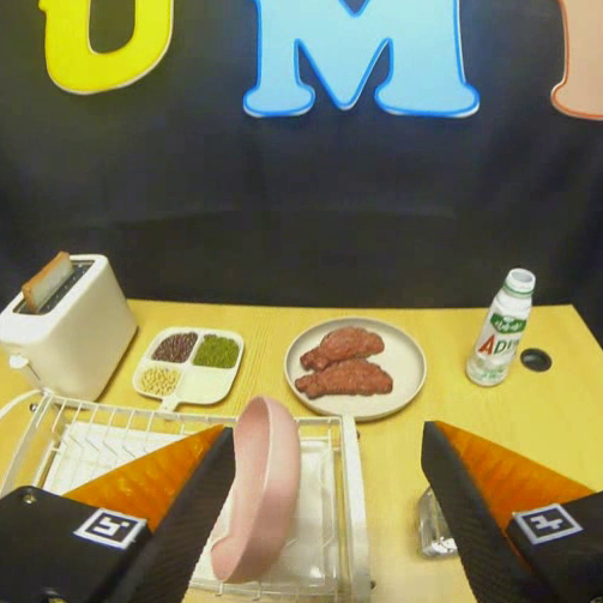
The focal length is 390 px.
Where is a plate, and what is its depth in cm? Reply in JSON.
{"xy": [401, 359], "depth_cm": 57.3}
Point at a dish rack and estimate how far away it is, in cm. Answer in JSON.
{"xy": [86, 436], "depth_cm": 41.2}
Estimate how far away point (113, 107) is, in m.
0.538
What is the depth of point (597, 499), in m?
0.065
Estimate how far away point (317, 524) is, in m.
0.335
